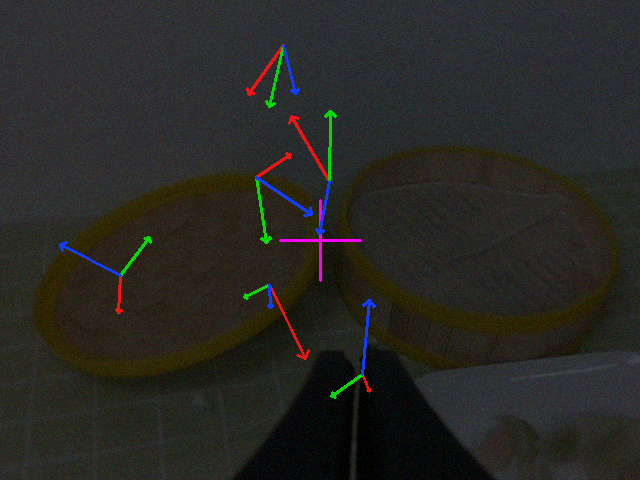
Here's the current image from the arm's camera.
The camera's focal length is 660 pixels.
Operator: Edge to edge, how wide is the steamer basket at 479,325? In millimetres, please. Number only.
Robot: 248
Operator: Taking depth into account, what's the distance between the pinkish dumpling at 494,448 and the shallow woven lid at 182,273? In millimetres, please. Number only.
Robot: 314
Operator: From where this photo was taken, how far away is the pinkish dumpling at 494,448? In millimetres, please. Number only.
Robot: 501
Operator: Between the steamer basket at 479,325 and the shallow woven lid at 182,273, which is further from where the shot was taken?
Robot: shallow woven lid
